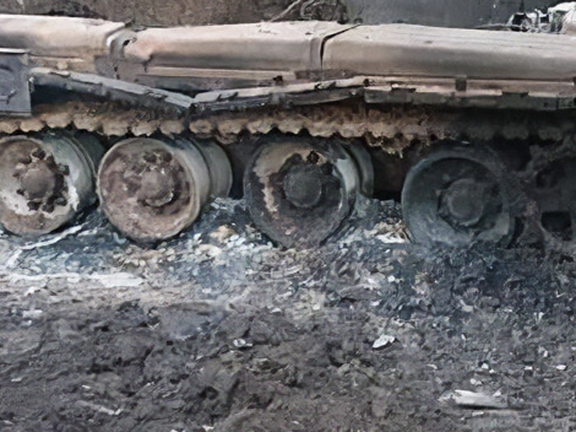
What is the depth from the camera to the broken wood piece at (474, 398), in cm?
516.0
